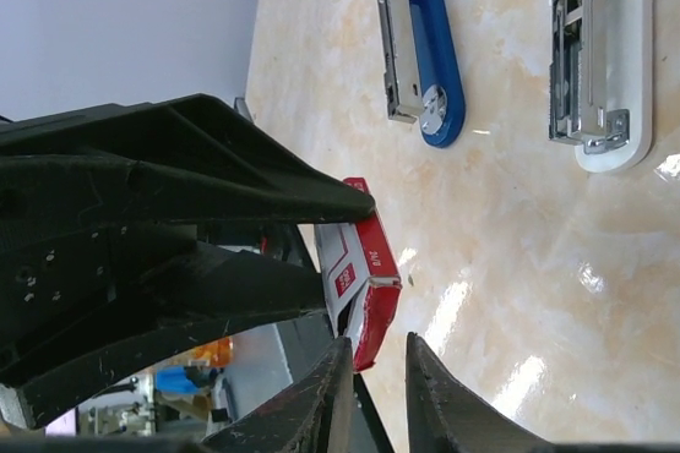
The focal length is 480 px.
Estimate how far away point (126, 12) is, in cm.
68.3
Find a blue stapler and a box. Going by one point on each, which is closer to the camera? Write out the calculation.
Blue stapler: pixel (423, 83), depth ~ 28.7 cm
Box: pixel (360, 276), depth ~ 15.7 cm
Compare the depths: 15.7 < 28.7
Answer: box
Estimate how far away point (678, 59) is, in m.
0.166
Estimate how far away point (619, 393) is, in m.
0.189
